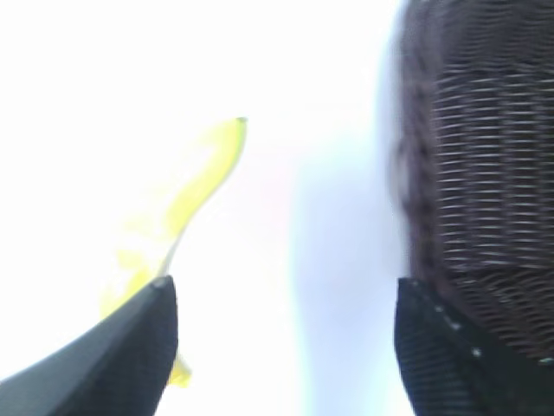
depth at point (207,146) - 27.8 centimetres
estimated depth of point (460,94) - 26.8 centimetres
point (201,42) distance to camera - 27.6 centimetres
